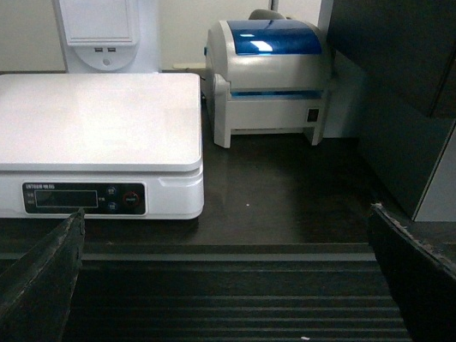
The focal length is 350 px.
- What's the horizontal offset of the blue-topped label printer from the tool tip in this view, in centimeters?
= 9.8 to the right
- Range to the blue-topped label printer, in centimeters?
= 49.9
